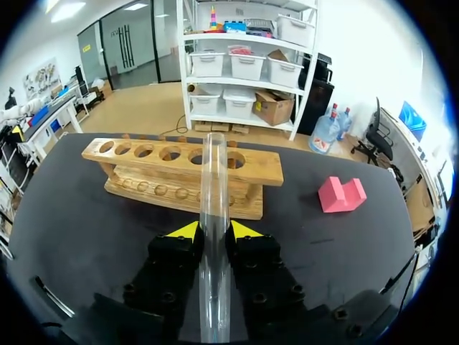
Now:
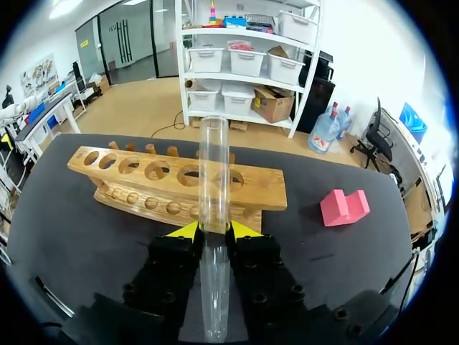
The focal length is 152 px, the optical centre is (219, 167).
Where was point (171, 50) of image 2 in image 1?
[172, 55]
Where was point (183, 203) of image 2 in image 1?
[191, 188]
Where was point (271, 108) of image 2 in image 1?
[272, 111]
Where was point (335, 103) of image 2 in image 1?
[334, 104]
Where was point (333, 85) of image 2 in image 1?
[332, 86]
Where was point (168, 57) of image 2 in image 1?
[169, 62]
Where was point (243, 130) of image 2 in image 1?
[245, 133]
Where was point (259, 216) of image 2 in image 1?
[261, 200]
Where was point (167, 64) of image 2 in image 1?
[169, 69]
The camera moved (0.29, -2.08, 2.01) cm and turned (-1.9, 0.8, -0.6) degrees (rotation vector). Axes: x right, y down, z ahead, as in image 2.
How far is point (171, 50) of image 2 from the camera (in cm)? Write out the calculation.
Same point in image 1: (172, 55)
Lens distortion: too large to triangulate
Depth ~ 229.3 cm
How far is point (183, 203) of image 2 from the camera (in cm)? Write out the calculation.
Same point in image 1: (191, 188)
Lens distortion: small
Corrected for the turn = (191, 188) rotated by (1.9, -0.8, 0.6) degrees = (189, 183)
Shift in y = 183 - 203 = -20 px
Pixels from centre = 183 - 167 = 16 px
Depth = (focal length * move down - pixels from centre * move ahead) / shift = (152 * (-2.08) - 16 * 2.01) / (-20) = (-316.16 - 32.16) / (-20) = -348.32 / (-20) = 17.4 cm
